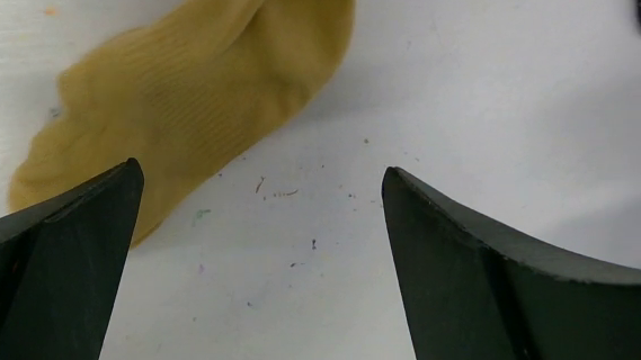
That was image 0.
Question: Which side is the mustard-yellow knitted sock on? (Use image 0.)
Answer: left

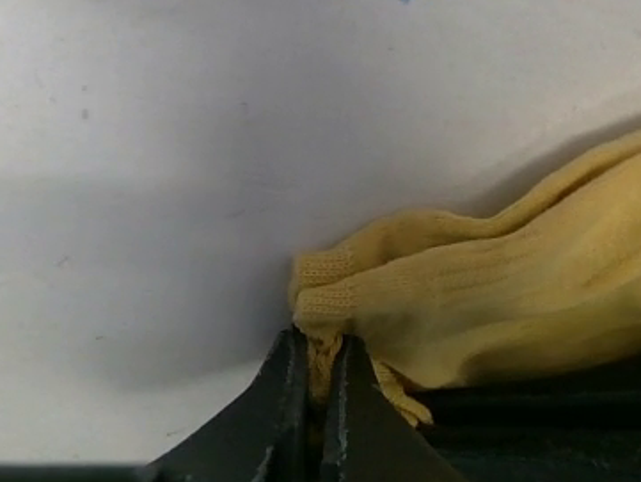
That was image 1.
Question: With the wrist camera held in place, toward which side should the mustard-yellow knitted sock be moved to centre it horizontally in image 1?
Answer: left

